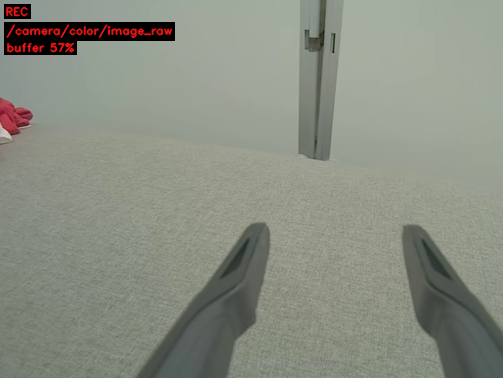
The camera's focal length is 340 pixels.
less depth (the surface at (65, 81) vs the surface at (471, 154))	the surface at (471, 154)
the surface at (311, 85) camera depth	71 cm
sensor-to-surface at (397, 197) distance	36 cm
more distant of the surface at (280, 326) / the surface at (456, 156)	the surface at (456, 156)
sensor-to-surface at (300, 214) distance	33 cm
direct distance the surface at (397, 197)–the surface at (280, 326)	21 cm
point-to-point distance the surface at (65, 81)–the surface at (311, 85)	61 cm
